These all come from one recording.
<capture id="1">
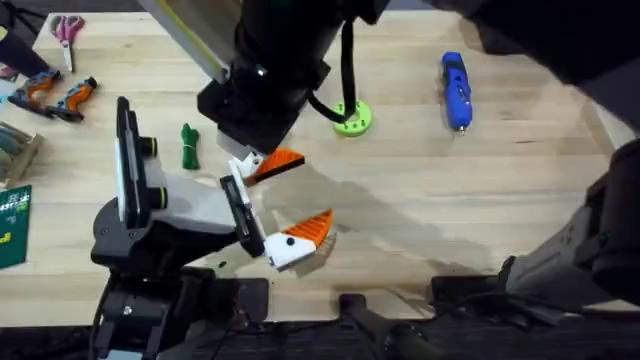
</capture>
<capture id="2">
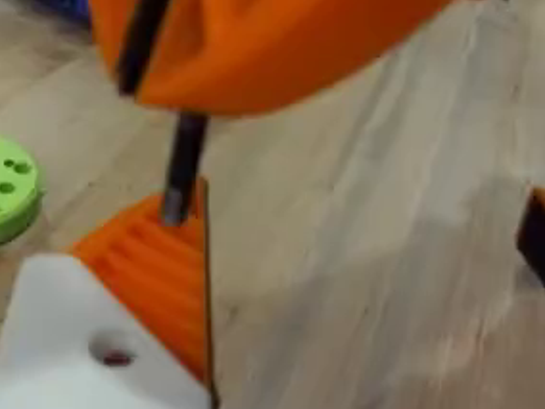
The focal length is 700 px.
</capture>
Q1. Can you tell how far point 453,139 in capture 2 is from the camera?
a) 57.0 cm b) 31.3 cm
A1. a

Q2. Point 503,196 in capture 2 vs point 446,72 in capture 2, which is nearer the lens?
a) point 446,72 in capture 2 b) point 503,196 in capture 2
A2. b

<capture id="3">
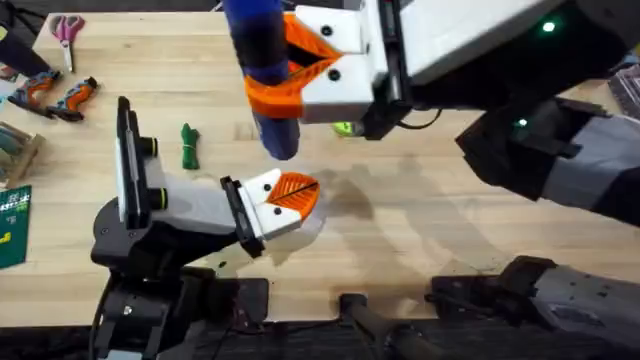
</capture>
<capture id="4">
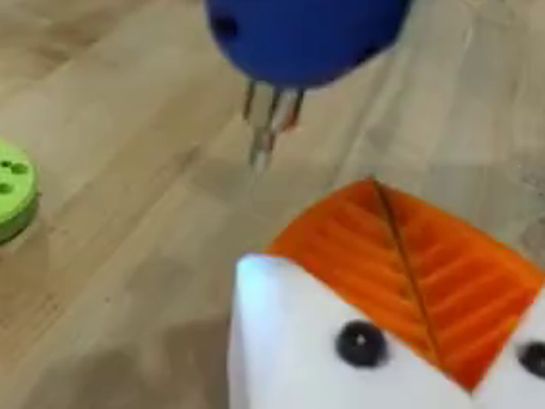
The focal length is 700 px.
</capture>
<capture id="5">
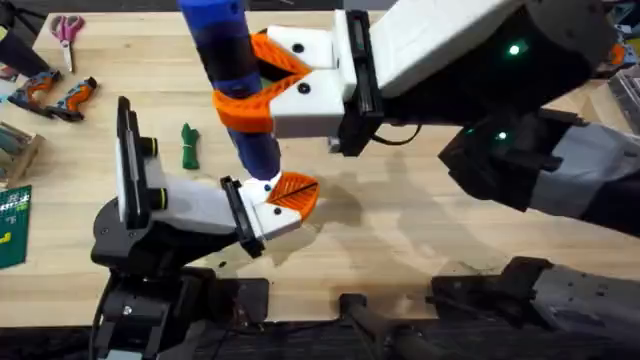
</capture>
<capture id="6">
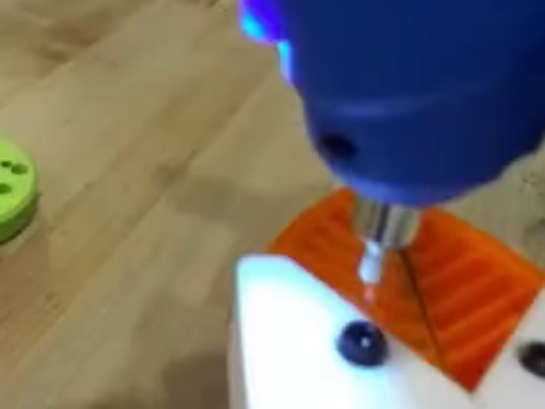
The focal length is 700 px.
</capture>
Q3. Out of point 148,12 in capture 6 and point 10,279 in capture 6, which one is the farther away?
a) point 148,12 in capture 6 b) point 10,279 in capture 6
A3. a

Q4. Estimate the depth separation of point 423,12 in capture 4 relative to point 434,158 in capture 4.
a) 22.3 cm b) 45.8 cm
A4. a

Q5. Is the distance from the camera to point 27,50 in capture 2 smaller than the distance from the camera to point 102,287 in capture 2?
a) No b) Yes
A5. a

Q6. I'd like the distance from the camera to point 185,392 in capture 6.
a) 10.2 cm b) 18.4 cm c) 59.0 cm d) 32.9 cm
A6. d

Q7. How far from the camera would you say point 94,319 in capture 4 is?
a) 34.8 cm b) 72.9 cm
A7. a

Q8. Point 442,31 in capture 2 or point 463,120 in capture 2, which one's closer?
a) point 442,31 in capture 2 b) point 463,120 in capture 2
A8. b

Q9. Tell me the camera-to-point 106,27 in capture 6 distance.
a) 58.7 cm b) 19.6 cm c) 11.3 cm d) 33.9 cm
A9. a

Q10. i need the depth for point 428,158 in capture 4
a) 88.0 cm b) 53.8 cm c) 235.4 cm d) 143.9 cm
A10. b

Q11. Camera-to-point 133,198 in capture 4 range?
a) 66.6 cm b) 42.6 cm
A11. b

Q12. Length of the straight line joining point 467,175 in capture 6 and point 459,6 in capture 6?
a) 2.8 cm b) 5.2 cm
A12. a

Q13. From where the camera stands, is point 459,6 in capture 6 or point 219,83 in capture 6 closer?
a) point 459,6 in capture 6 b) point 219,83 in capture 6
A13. a

